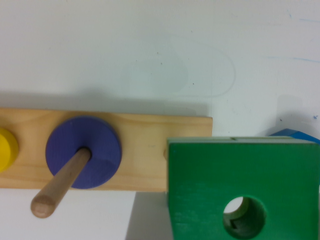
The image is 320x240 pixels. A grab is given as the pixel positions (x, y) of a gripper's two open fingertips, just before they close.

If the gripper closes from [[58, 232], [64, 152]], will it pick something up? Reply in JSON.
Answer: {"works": true}

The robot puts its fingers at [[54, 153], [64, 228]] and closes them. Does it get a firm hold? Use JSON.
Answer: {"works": true}

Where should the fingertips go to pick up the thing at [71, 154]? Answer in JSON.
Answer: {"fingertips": [[31, 174], [76, 208]]}

